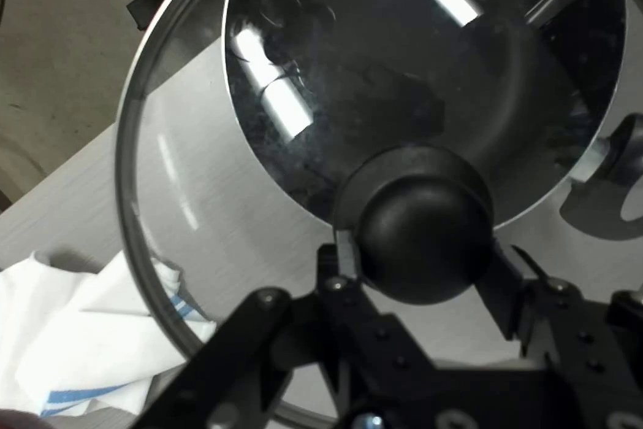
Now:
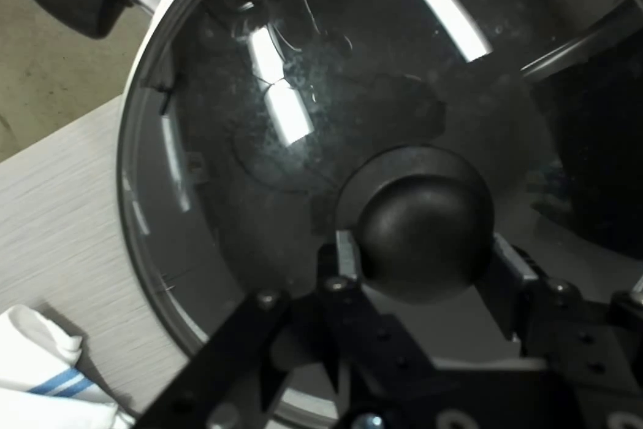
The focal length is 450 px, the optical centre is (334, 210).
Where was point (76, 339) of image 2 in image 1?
[176, 272]
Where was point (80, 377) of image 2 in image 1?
[183, 303]
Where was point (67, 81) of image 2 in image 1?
[89, 118]
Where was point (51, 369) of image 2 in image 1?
hidden
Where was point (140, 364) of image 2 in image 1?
[229, 288]
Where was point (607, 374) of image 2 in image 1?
on the gripper
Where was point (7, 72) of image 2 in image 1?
[34, 118]
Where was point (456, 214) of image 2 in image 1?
moved
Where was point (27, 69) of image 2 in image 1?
[52, 113]
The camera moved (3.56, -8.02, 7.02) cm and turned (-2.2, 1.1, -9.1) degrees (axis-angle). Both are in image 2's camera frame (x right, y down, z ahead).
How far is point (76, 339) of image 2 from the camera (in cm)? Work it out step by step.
Same point in image 1: (176, 272)
Lens distortion: small
Without the rotation = (176, 272) rotated by (2.2, -1.1, 9.1) degrees = (160, 228)
Shift in y = 228 - 339 = -111 px
Pixels from centre = 228 - 210 = 18 px
Depth = (focal length * move down - pixels from centre * move ahead) / shift = (450 * (-8.02) - 18 * 7.02) / (-111) = (-3609 - 126.36) / (-111) = -3735.36 / (-111) = 33.7 cm
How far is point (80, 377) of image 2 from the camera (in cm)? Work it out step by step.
Same point in image 1: (183, 303)
Lens distortion: small
Without the rotation = (183, 303) rotated by (2.2, -1.1, 9.1) degrees = (163, 260)
Shift in y = 260 - 377 = -117 px
Pixels from centre = 260 - 210 = 50 px
Depth = (focal length * move down - pixels from centre * move ahead) / shift = (450 * (-8.02) - 50 * 7.02) / (-117) = (-3609 - 351) / (-117) = -3960 / (-117) = 33.8 cm
